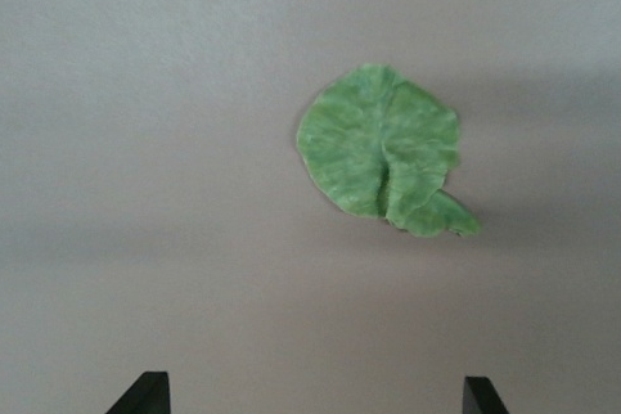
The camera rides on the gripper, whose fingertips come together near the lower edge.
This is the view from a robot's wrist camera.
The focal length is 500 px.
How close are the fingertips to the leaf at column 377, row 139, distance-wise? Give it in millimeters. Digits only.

230

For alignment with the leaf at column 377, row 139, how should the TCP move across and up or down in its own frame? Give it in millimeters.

right 31 and up 97

